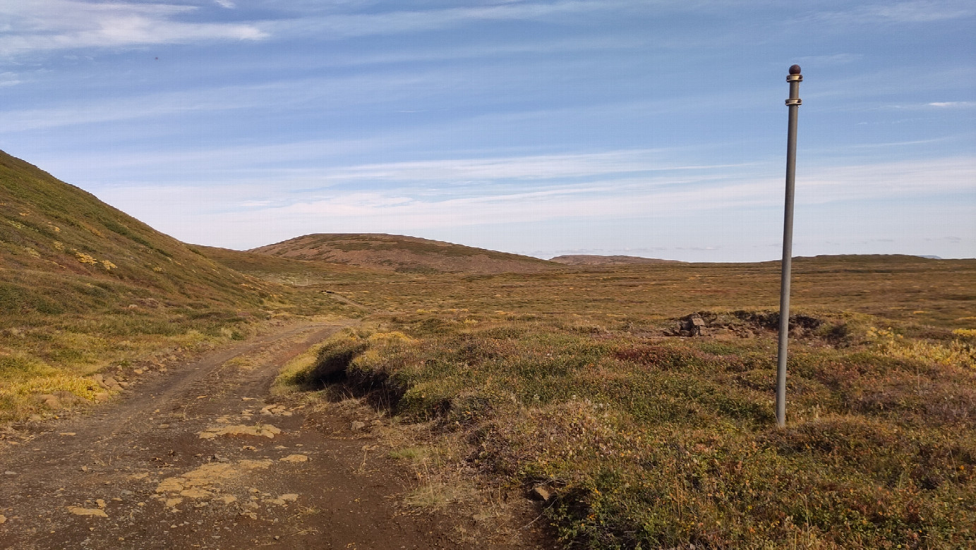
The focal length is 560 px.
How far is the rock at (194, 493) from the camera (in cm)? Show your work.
Edges: (179, 493), (212, 493)
Actual size ~ 42.5 cm
Size in pixels = 212 - 179 = 33 px
Distance = focal length * actual size / size in pixels = 560 * 42.5 / 33 = 721.2 cm
